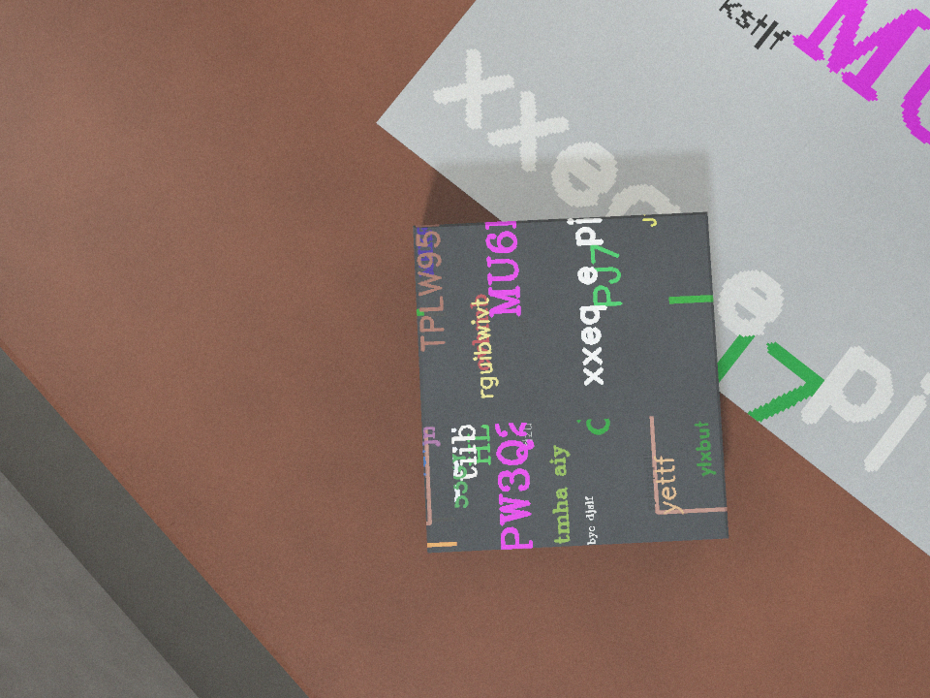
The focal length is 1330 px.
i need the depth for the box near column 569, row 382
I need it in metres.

0.326 meters

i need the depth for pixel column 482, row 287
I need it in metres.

0.328 meters

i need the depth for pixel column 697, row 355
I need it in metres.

0.327 meters

